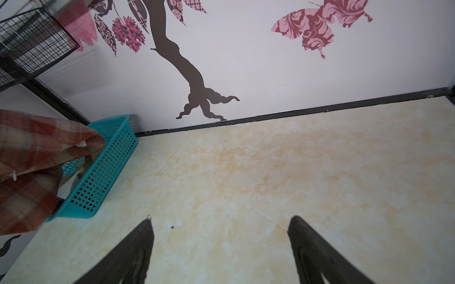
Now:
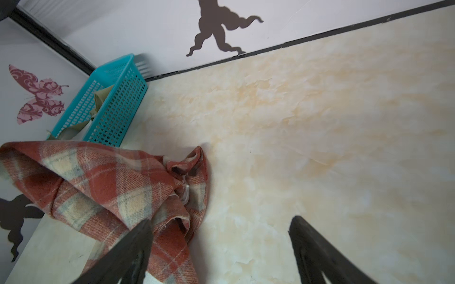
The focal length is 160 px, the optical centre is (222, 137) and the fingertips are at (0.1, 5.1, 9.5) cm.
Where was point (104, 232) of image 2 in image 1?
out of view
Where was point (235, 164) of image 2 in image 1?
[214, 228]
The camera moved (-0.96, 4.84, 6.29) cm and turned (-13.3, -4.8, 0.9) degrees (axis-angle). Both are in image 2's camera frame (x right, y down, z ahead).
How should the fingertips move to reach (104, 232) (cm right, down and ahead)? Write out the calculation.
Same point in image 1: out of view, so can't triangulate
Depth: about 24.2 cm
Right of the camera: about -18.0 cm
Down from the camera: about 13.5 cm
Offset = (right, down, depth) - fingertips = (-18.0, 13.5, 24.2) - (0.1, 5.1, 9.5) = (-18.1, 8.4, 14.7) cm
Would closing now pinch that exact spot? no
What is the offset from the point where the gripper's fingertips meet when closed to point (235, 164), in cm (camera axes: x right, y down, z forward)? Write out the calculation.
Same point in image 1: (214, 228)
Lens distortion: small, but non-square pixels can throw off triangulation
Depth: about 31.0 cm
Right of the camera: about 2.4 cm
Down from the camera: about 4.8 cm
Offset = (right, down, depth) - fingertips = (2.4, 4.8, 31.0) - (0.1, 5.1, 9.5) = (2.3, -0.3, 21.5) cm
Would closing now pinch that exact spot? no
